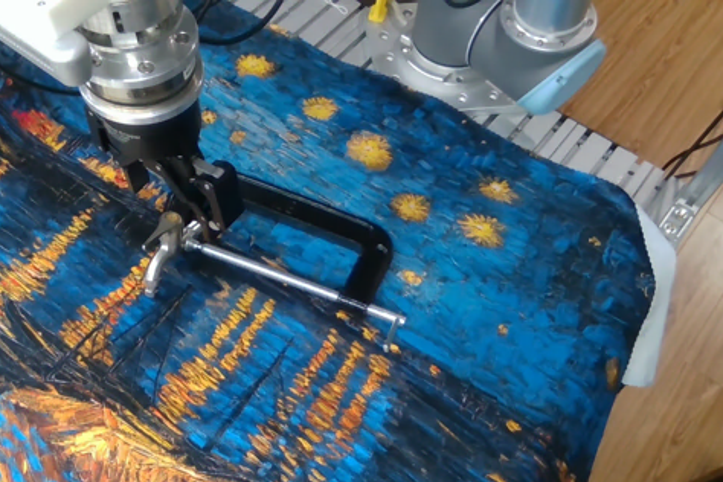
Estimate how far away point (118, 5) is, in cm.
40.7
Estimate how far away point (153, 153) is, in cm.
52.0
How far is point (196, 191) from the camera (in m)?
0.57
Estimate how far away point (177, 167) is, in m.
0.55
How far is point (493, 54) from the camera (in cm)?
89.5
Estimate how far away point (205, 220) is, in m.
0.59
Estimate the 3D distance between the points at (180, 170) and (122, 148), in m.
0.05
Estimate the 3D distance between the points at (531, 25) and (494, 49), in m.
0.08
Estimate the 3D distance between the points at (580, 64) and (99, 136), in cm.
57.2
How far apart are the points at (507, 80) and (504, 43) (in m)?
0.05
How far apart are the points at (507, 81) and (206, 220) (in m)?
0.50
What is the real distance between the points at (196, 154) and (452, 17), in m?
0.52
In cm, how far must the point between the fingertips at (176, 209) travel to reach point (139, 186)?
4.3
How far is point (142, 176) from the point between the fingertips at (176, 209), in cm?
4.5
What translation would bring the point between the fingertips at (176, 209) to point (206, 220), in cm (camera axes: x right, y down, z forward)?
3.7, 1.4, -6.0
